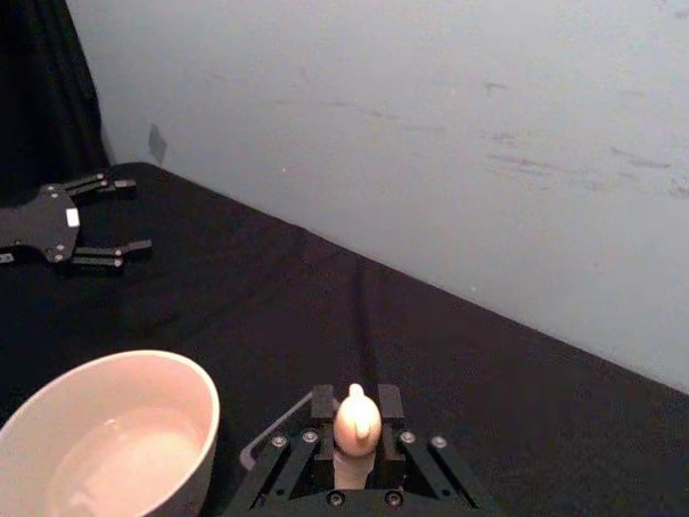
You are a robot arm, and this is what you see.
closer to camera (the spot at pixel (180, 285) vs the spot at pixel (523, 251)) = the spot at pixel (523, 251)
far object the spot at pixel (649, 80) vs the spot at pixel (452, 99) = the spot at pixel (452, 99)
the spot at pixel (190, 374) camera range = 31 cm
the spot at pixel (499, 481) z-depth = 32 cm
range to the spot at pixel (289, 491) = 11 cm
